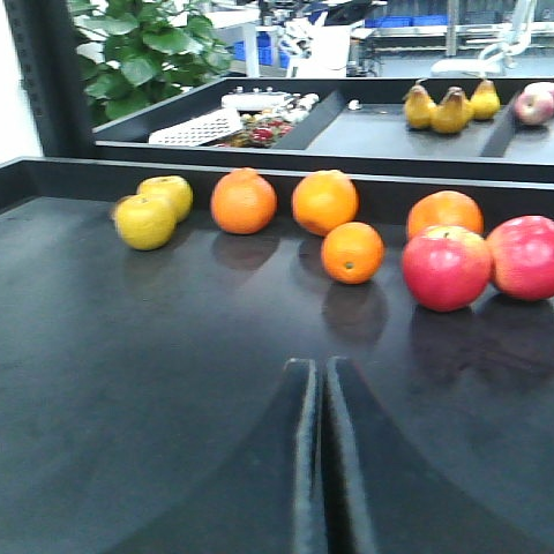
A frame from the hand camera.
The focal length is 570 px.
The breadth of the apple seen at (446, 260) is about 9.4 centimeters.
